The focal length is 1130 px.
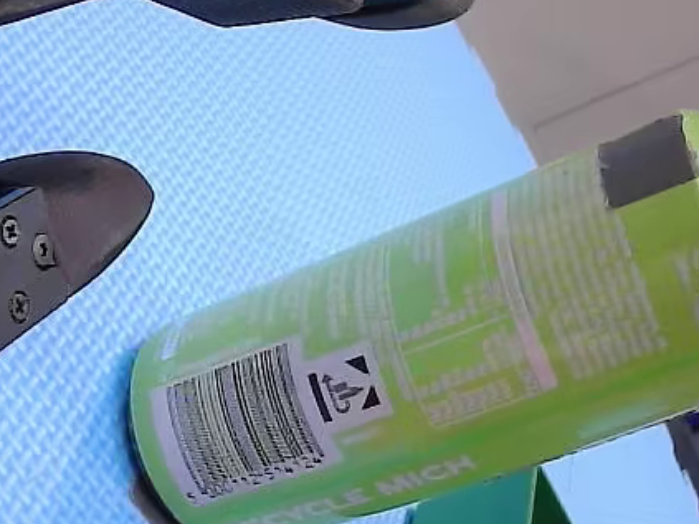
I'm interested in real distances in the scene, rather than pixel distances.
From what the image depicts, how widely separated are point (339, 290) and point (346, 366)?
0.054ft

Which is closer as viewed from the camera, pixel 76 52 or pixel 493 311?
pixel 493 311

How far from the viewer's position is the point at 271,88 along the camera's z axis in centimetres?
37.7

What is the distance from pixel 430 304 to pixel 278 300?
38 millimetres

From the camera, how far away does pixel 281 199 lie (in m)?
0.353

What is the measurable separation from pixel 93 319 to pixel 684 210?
0.133 m

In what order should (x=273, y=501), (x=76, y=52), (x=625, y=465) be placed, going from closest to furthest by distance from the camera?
(x=273, y=501)
(x=76, y=52)
(x=625, y=465)

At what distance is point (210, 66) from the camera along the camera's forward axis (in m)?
0.343

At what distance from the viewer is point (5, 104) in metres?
0.245

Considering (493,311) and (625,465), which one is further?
(625,465)

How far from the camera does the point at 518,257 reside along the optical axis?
20.4 cm

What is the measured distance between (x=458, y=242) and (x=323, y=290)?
31 mm

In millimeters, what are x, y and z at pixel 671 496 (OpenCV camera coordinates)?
(213, 153, 692)

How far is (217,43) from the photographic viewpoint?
0.352 metres

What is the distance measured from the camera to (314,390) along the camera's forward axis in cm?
22.0

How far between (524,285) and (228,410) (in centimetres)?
6.7

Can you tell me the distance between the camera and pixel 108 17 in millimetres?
297

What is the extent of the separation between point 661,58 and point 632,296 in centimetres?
235.2

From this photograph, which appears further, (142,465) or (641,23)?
(641,23)

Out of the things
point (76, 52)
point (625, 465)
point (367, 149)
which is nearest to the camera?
point (76, 52)

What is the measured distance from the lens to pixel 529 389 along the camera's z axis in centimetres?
20.4

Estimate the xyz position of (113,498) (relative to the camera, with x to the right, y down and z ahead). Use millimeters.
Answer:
(-50, 51, 232)

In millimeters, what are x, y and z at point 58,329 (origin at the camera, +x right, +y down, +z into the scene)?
(-63, 15, 236)
